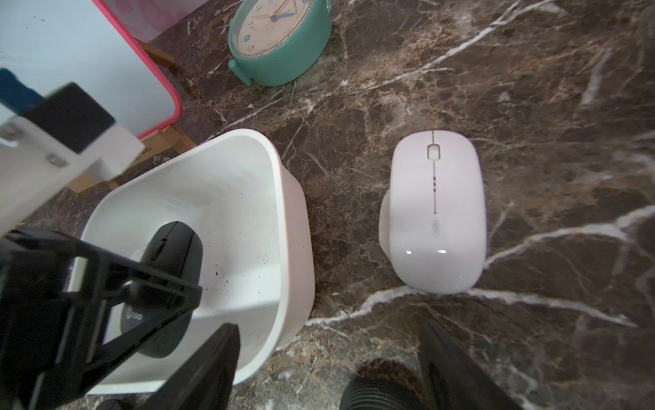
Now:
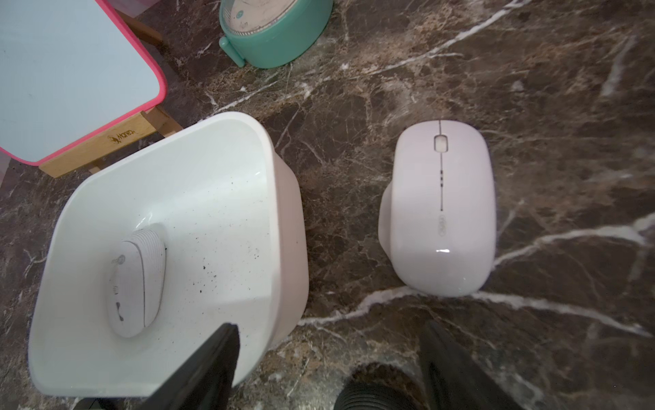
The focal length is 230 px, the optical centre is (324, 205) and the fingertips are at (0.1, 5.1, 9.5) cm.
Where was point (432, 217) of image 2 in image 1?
[427, 219]
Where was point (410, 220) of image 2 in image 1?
[407, 223]
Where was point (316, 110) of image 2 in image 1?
[319, 123]
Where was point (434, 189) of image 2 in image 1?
[428, 193]
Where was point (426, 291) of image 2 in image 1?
[425, 290]
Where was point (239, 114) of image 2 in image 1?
[249, 131]
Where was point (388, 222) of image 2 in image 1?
[387, 226]
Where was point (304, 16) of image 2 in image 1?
[306, 39]
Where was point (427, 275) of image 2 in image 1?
[425, 274]
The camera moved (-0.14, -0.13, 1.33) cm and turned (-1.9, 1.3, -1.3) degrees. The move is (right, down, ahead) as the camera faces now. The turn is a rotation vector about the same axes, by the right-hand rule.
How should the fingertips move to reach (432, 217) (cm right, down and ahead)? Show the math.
Match in image 1: (427, 219)
Lens distortion: small
Without the rotation = (427, 219) rotated by (1.9, -1.3, 1.3) degrees = (420, 214)
Parallax in x = 420 - 432 = -12 px
Pixels from centre = 420 - 324 = 96 px
Depth = (focal length * move right - pixels from centre * move ahead) / parallax = (230 * (-0.14) - 96 * 1.33) / (-12) = (-32.2 - 127.68) / (-12) = -159.88 / (-12) = 13.3 cm
Right of the camera = (x - centre x) * depth / focal length = (432 - 324) * 13.3 / 230 = 6.2 cm
Down from the camera = (y - centre y) * depth / focal length = (217 - 205) * 13.3 / 230 = 0.7 cm
From the fingertips = (right, down, depth) - fingertips = (6.2, 0.7, 13.3) - (0.1, 5.1, 9.5) = (6.1, -4.4, 3.8) cm
Between the fingers? no
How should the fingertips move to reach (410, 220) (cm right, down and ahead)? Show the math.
Match in image 1: (407, 223)
Lens distortion: small
Without the rotation = (407, 223) rotated by (1.9, -1.3, 1.3) degrees = (401, 217)
Parallax in x = 401 - 410 = -9 px, too small to triangulate
Depth by eye: about 13.7 cm
Right of the camera = (x - centre x) * depth / focal length = (410 - 324) * 13.7 / 230 = 5.1 cm
Down from the camera = (y - centre y) * depth / focal length = (220 - 205) * 13.7 / 230 = 0.9 cm
From the fingertips = (right, down, depth) - fingertips = (5.1, 0.9, 13.7) - (0.1, 5.1, 9.5) = (5.0, -4.2, 4.2) cm
Between the fingers? no
